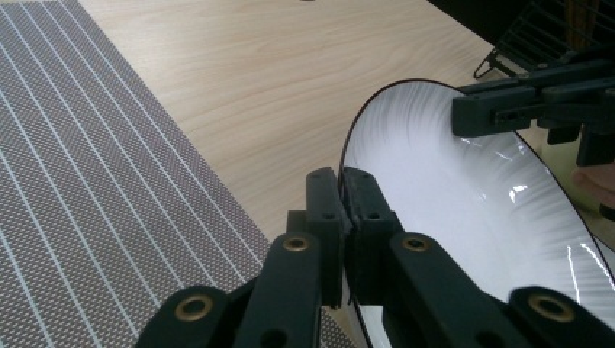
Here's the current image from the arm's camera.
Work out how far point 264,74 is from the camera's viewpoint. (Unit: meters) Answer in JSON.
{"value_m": 0.278}

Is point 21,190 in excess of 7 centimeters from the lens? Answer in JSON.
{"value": true}

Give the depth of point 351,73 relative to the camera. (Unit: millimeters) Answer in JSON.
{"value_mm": 322}

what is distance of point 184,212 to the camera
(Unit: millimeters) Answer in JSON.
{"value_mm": 179}

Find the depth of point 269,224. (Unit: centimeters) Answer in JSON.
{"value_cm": 19.0}

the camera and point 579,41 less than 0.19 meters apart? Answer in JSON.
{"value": false}

